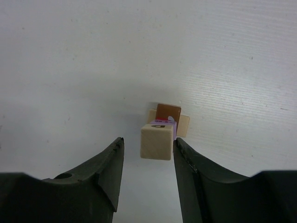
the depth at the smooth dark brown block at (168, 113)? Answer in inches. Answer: 9.0 in
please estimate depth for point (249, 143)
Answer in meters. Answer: 0.253 m
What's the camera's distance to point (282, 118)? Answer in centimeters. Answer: 24.4 cm
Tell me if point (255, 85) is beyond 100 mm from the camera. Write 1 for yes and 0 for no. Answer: 1
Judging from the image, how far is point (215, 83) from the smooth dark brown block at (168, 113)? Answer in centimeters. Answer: 8.4 cm
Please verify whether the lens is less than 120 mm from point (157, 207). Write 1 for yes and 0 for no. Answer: 0
